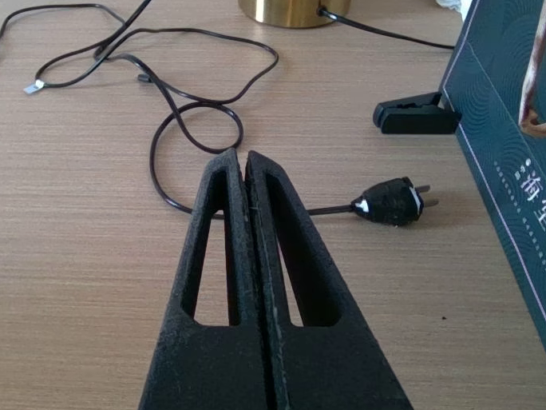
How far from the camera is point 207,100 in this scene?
43.1cm

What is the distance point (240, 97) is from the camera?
0.441 meters

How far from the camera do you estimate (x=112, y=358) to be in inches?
11.10

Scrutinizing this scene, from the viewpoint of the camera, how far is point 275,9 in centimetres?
50.5

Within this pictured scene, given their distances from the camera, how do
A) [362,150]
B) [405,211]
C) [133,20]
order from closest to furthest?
1. [405,211]
2. [362,150]
3. [133,20]

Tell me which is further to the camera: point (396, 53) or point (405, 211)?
point (396, 53)

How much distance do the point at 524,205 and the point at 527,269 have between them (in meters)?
0.039

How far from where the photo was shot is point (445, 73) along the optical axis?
444mm

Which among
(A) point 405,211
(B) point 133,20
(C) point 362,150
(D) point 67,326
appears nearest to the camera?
(D) point 67,326

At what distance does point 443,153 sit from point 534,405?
0.191 metres

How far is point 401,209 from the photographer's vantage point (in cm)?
35.2

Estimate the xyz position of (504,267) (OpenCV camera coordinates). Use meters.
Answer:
(0.146, 0.039, 0.354)

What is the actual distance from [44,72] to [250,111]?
0.197 metres

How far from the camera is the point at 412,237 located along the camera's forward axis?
1.189 ft

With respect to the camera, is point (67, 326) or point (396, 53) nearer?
point (67, 326)

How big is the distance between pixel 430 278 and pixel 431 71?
225mm

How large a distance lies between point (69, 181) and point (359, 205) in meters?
0.208

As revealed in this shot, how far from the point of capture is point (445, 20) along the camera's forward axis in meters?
0.542

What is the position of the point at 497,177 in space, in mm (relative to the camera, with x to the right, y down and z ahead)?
(150, -19, 372)

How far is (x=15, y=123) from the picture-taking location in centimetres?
40.2

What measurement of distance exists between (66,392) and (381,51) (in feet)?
1.314

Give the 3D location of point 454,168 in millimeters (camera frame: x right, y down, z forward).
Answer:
(134, -28, 408)

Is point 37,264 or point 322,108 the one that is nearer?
point 37,264
